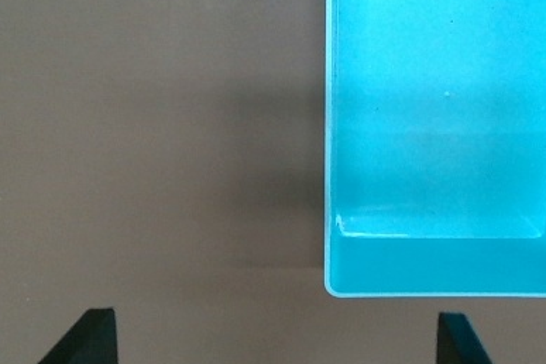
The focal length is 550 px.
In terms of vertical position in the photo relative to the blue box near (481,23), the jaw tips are further down.
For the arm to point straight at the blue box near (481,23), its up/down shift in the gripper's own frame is 11.7 cm up.
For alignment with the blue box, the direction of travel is right.
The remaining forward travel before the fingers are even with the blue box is 36.4 cm.
